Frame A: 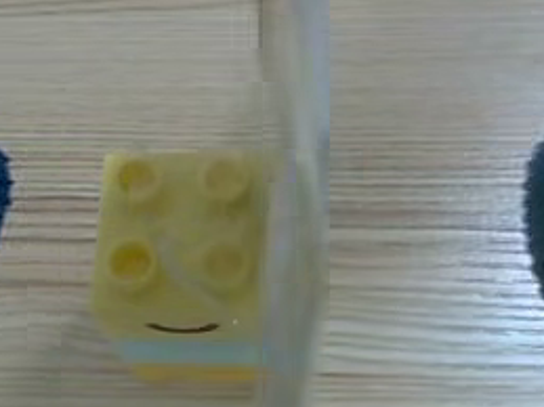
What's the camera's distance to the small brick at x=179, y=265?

approximately 16.9 cm

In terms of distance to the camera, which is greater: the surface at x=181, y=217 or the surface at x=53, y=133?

the surface at x=53, y=133

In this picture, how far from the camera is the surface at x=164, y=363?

approximately 19.5 cm

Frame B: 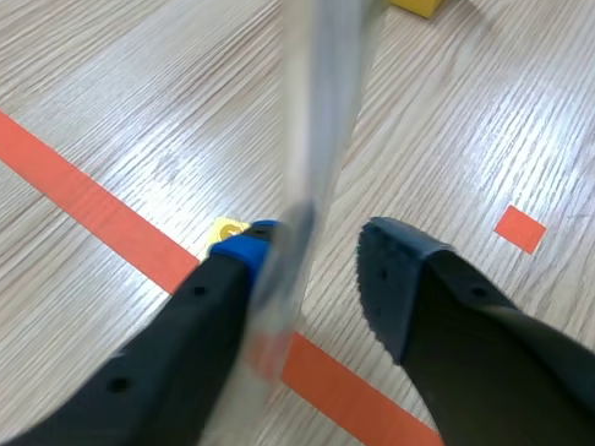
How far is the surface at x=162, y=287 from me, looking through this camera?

approximately 21.4 cm

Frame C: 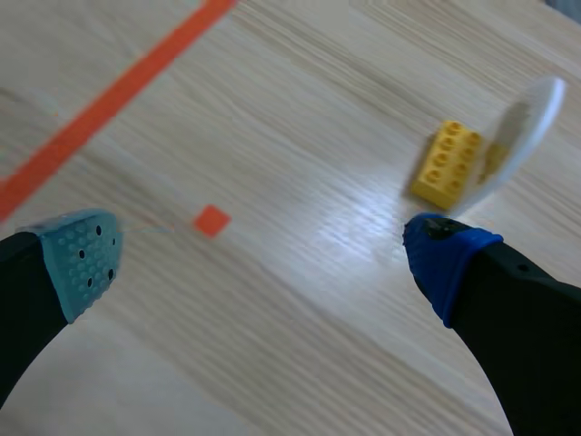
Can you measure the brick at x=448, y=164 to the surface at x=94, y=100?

approximately 27.4 cm

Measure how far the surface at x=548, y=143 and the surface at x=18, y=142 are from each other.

approximately 43.5 cm

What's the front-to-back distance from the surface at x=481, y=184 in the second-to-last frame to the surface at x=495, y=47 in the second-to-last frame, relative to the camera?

approximately 5.0 cm

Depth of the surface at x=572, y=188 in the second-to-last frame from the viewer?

approximately 25.1 cm

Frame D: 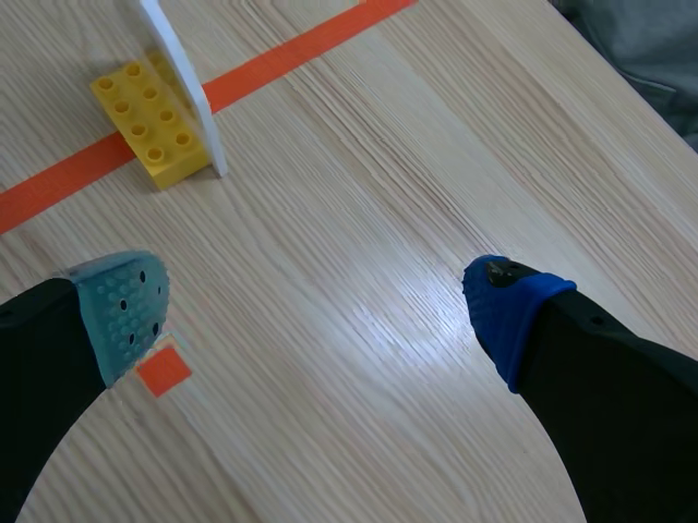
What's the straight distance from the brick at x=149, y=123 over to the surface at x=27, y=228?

approximately 8.3 cm

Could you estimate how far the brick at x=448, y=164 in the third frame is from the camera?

approximately 27.4 cm

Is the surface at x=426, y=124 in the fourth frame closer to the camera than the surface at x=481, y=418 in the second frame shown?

no

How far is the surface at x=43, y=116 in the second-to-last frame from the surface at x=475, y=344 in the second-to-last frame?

approximately 30.2 cm

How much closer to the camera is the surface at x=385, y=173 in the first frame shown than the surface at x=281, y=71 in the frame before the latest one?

7.2 cm

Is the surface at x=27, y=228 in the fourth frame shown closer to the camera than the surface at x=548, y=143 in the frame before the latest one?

yes

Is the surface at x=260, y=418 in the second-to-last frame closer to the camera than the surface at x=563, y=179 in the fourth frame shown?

yes

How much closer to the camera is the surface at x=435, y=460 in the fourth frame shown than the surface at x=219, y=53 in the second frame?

5.4 cm

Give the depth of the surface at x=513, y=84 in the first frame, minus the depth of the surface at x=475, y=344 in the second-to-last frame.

15.1 cm

